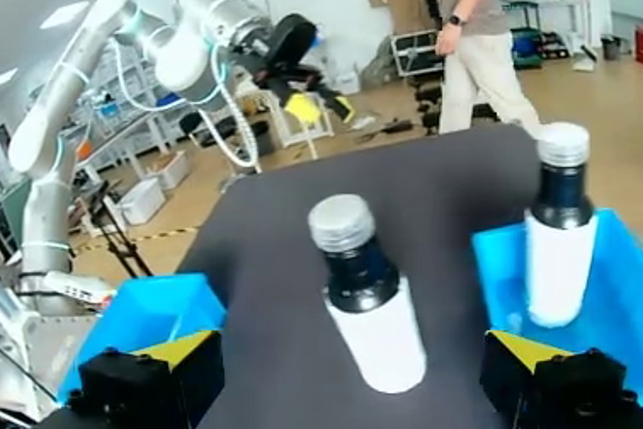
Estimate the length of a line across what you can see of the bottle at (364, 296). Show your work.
Actual size ~ 6.2 cm
Endpoints: (330, 314), (404, 276)
Apparent size = sqrt((404 - 330)**2 + (314 - 276)**2) = 83 px
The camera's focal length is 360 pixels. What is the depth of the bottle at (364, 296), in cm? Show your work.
Distance = focal length * actual size / apparent size = 360 * 6.2 / 83 = 26.9 cm
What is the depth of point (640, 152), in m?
1.743
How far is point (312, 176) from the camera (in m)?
0.735
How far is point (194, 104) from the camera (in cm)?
59.6
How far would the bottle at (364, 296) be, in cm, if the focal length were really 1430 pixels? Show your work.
Distance = focal length * actual size / apparent size = 1430 * 6.2 / 83 = 106.8 cm
